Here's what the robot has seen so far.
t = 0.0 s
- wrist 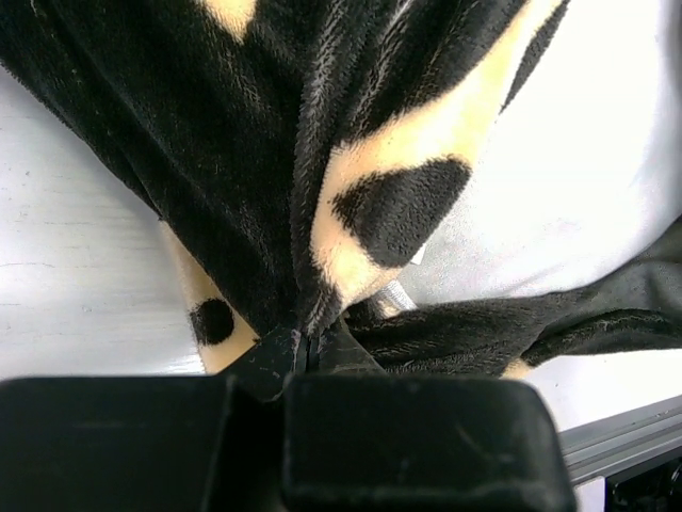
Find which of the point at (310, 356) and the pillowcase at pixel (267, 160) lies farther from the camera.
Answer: pillowcase at pixel (267, 160)
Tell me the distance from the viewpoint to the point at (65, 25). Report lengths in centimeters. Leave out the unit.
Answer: 15.1
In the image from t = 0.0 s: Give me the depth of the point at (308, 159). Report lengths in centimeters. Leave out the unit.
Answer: 11.4
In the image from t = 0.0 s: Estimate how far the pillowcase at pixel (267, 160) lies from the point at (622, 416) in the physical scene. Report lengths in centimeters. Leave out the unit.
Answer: 42.1
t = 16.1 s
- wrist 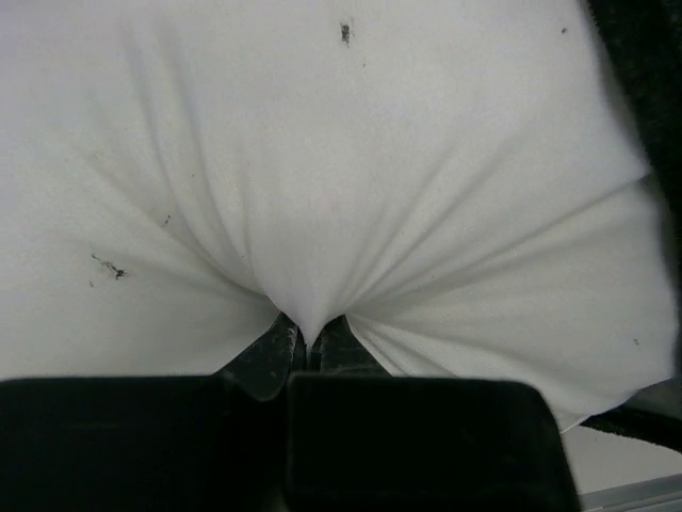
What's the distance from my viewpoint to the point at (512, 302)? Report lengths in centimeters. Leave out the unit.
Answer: 20.5
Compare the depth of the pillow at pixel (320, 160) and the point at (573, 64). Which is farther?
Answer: point at (573, 64)
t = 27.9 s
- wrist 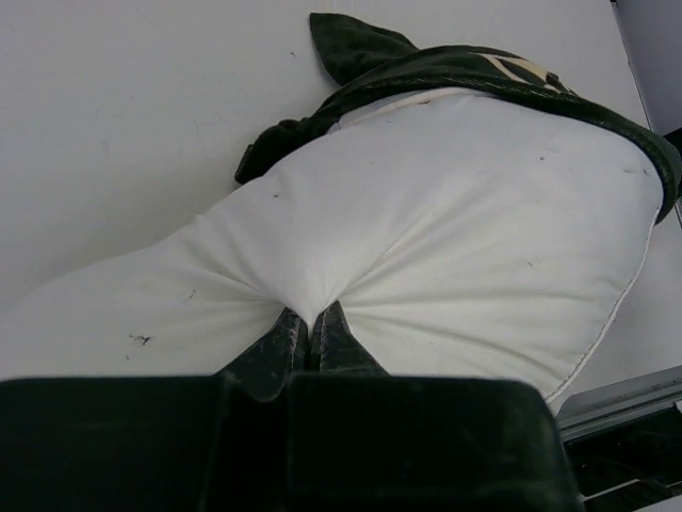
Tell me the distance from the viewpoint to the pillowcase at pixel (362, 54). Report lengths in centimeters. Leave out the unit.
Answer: 55.8
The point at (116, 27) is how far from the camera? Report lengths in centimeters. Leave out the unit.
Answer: 52.8
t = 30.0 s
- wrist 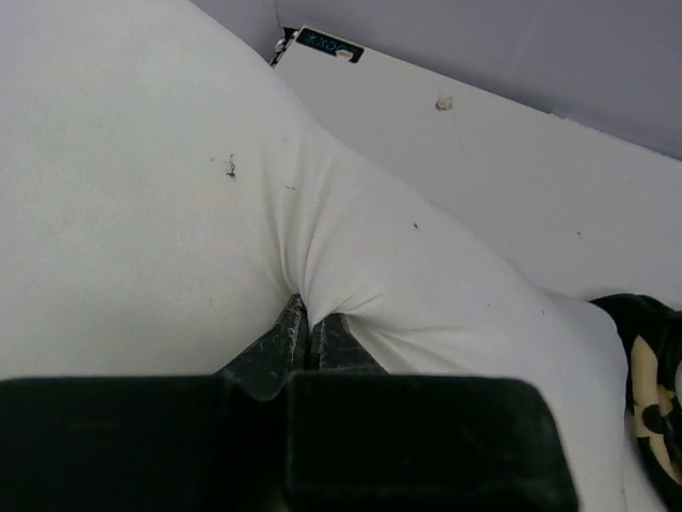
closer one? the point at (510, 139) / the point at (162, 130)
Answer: point at (162, 130)
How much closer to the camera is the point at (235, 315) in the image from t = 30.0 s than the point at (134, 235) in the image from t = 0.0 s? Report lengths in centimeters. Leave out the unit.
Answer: 3.2
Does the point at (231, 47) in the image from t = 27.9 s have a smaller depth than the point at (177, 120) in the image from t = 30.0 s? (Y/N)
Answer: N
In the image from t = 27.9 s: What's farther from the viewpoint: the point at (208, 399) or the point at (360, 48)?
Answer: point at (360, 48)
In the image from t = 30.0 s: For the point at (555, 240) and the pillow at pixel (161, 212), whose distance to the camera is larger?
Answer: point at (555, 240)
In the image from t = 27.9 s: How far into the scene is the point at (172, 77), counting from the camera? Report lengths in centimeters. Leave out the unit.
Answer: 53.3
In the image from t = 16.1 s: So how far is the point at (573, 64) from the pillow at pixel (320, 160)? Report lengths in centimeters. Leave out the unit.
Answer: 14.8
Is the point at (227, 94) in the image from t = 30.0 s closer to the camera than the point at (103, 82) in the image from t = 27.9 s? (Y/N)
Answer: Y
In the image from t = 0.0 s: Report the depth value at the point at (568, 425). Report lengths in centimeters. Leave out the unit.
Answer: 35.3
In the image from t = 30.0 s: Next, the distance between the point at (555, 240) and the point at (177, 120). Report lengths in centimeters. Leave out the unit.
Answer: 51.6
